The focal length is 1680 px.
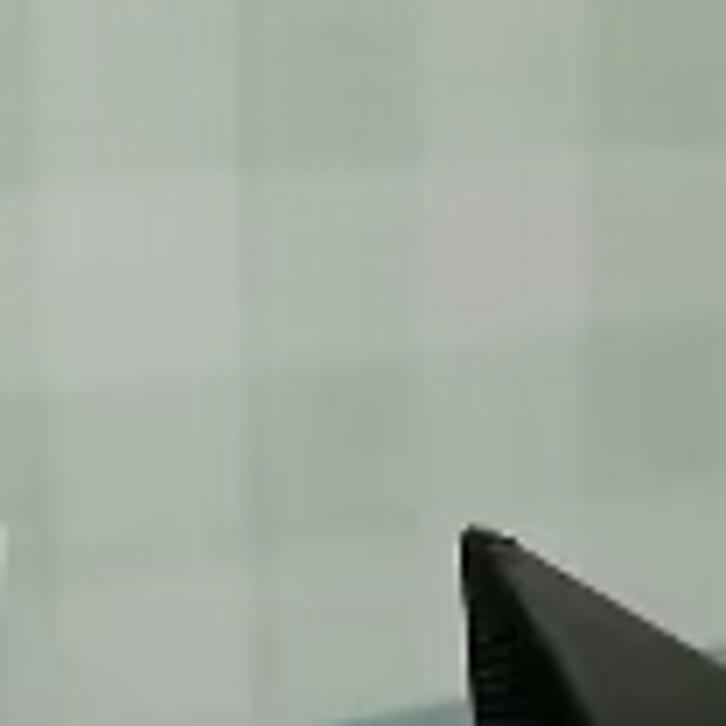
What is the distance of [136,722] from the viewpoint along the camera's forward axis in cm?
33.0

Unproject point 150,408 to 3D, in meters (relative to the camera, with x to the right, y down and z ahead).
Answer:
(-0.041, 0.009, 0.320)

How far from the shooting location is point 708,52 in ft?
1.19

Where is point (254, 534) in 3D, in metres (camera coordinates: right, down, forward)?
(-0.022, 0.034, 0.335)

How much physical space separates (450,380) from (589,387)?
3.5cm

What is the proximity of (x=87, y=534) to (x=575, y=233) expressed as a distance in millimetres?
120

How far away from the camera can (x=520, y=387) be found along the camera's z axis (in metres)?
0.36

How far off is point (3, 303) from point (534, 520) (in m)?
0.13

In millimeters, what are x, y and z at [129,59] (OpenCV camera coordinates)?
(-43, -56, 307)

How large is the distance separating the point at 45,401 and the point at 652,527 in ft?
0.47

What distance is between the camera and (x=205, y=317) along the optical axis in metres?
0.32

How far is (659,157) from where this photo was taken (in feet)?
1.19

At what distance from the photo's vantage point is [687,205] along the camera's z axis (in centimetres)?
36.8

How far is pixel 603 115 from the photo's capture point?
35.5 cm

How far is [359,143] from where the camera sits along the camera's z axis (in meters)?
0.33

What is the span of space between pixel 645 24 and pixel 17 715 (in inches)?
7.51

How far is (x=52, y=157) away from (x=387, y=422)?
8.9 centimetres

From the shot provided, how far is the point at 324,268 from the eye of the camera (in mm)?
332
